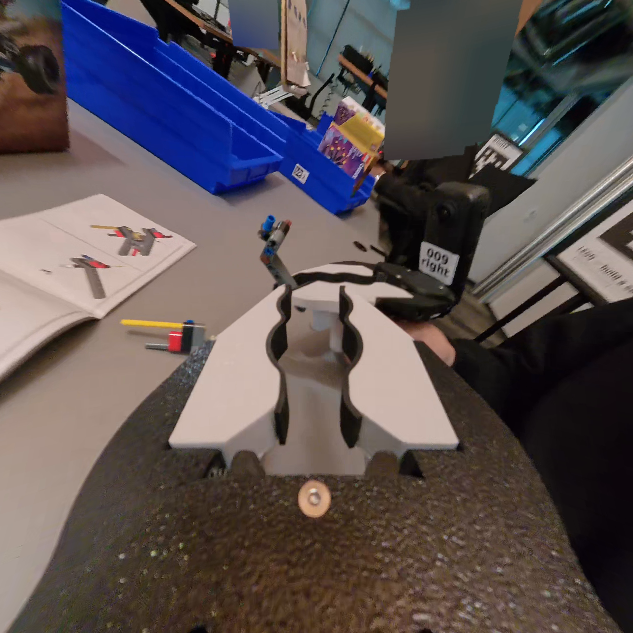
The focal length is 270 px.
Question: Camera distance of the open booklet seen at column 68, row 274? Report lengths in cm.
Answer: Approx. 20.2 cm

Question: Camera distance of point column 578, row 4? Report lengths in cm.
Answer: Approx. 254.7 cm

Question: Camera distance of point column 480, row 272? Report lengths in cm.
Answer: Approx. 385.8 cm

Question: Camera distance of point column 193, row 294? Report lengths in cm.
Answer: Approx. 25.6 cm

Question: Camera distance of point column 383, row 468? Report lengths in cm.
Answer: Approx. 5.8 cm

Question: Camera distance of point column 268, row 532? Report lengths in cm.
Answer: Approx. 4.6 cm

